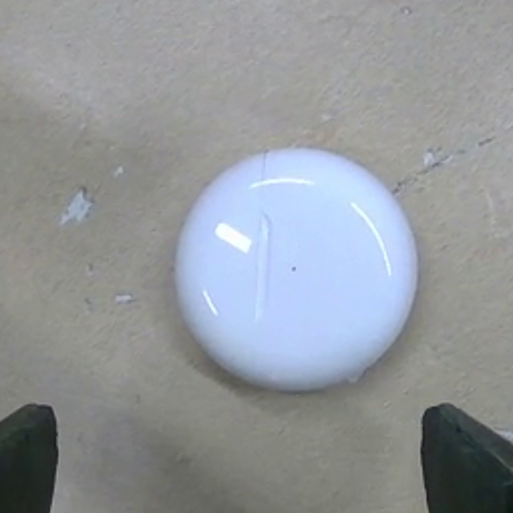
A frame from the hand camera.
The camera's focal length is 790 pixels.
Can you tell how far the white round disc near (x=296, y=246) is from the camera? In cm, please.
The white round disc near (x=296, y=246) sits about 15.6cm away.

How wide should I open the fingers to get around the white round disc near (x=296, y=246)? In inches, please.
It measures about 1.9in.

